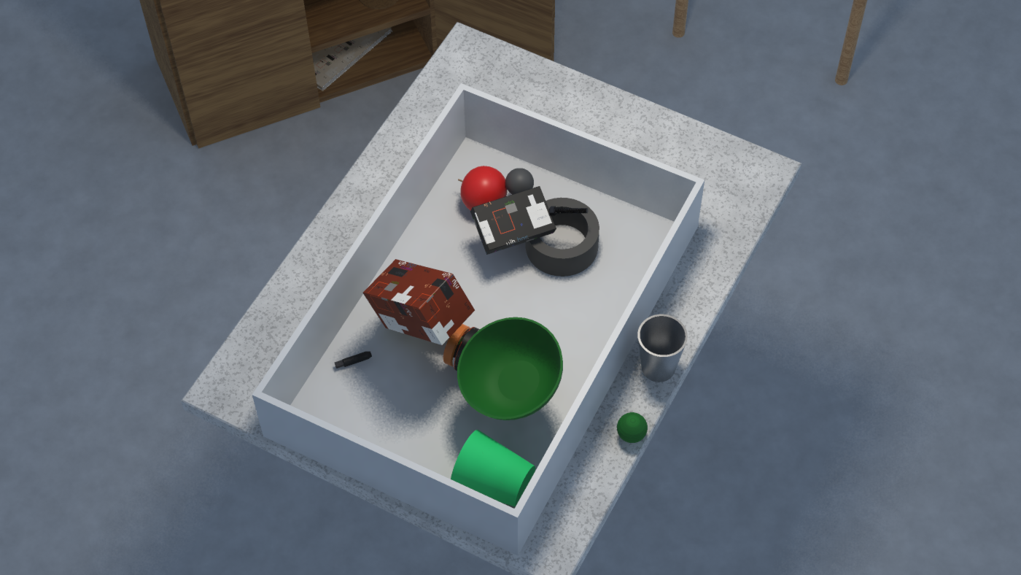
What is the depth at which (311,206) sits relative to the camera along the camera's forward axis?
145.14 inches

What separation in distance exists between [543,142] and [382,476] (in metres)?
0.59

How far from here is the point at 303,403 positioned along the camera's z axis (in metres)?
2.46

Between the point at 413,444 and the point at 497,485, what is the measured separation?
16.7cm

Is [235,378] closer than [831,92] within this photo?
Yes

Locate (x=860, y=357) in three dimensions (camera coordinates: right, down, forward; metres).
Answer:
(0.700, 0.139, 3.479)

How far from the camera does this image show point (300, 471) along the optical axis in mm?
3351

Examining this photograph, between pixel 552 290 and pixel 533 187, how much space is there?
18.8 centimetres

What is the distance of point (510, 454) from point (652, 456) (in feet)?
3.49

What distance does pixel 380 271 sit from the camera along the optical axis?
2.58 m

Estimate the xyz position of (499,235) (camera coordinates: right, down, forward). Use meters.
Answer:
(-0.015, -0.076, 2.523)

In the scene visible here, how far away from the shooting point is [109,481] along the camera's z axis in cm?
334.4

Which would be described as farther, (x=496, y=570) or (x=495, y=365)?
(x=496, y=570)

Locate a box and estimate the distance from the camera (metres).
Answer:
(418, 301), 2.334 metres

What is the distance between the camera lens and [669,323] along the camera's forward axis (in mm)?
2446

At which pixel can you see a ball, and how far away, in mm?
(518, 180), 2580 mm

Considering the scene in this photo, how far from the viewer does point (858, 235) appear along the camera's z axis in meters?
3.64

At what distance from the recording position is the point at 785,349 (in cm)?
348.9

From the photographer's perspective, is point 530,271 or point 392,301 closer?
point 392,301
